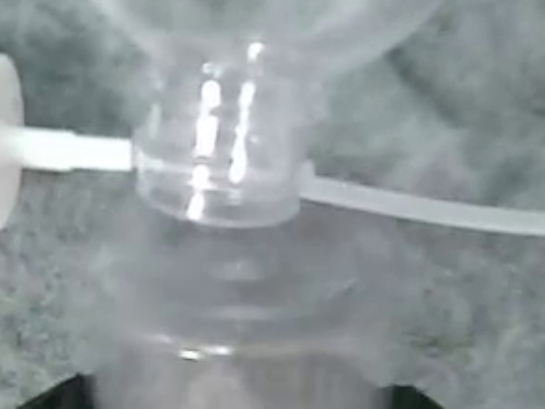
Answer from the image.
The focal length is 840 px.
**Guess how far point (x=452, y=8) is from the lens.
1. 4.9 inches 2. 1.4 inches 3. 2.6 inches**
1. 4.9 inches

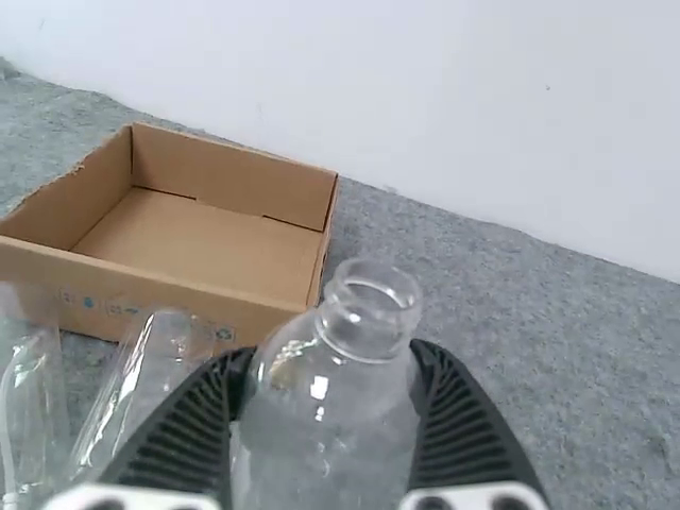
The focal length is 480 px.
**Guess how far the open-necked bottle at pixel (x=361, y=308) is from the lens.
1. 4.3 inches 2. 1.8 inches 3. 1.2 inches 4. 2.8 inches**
1. 4.3 inches

